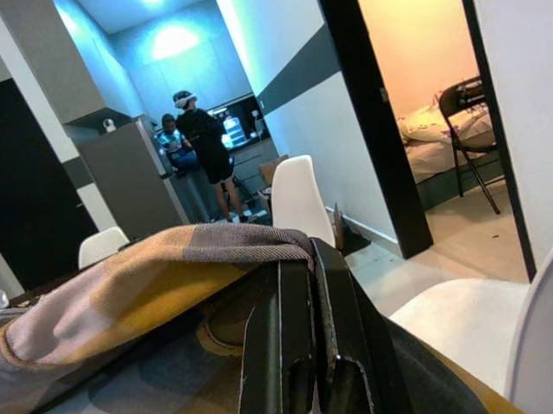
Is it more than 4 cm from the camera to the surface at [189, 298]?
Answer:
Yep.
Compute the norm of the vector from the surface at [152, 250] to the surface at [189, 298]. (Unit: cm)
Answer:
1.7 cm.
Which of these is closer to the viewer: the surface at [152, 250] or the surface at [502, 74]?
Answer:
The surface at [152, 250].
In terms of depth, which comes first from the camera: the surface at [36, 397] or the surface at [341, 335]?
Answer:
The surface at [341, 335].
